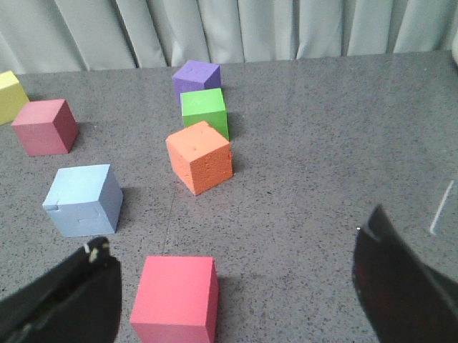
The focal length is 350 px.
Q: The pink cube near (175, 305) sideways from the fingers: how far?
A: 4.6 cm to the left.
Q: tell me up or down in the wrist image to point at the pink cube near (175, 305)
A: Down.
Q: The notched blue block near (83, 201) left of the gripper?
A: Yes.
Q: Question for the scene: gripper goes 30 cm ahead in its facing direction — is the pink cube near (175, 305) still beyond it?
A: No.
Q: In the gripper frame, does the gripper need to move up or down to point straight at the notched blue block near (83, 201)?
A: Down.
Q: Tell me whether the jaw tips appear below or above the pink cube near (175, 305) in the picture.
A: Above.
